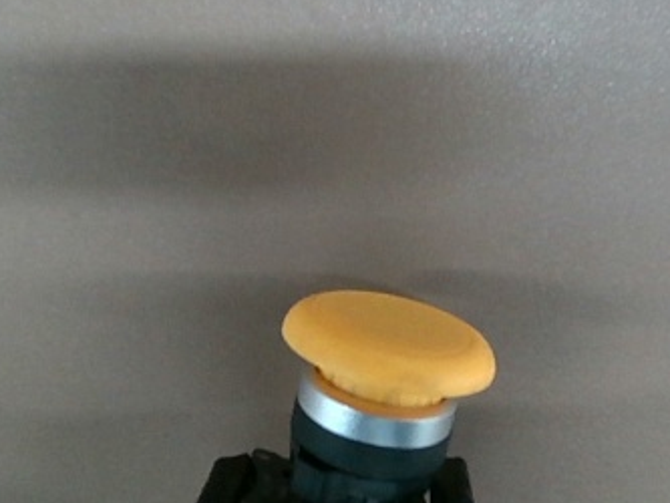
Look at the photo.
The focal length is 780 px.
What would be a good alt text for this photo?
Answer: A rounded orange-yellow cap on a silver ring and black base, seen against a plain grey surface.
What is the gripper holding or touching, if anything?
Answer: It may be holding the black base of a part with an orange-yellow cap, but it's hard to tell whether the black pieces at the bottom edge are its fingers.
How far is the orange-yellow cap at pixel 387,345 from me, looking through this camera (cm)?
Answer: 14.4
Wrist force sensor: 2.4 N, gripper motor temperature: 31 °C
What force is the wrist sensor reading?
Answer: The wrist force sensor reads 2.4 N.
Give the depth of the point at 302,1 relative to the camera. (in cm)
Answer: 16.1
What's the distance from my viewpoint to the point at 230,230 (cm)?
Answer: 17.4
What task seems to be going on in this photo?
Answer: The photo doesn't make the task clear, but it may involve handling something that looks like a push button.
